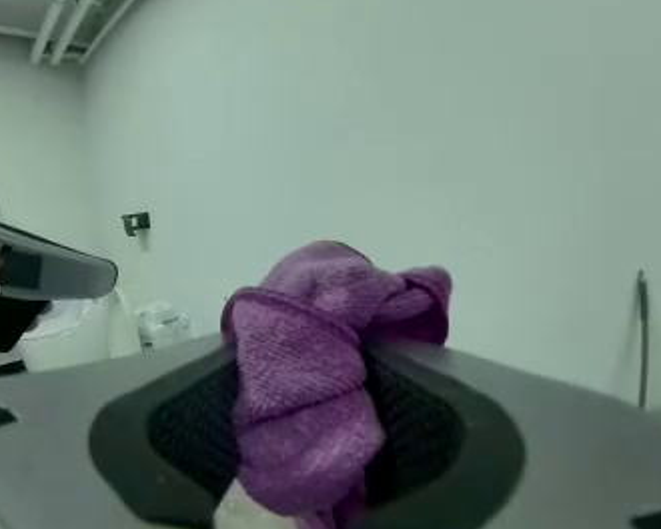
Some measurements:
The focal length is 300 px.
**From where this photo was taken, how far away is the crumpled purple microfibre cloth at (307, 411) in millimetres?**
87mm

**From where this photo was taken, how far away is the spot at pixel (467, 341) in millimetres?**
897mm

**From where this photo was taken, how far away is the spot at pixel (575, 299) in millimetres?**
713mm

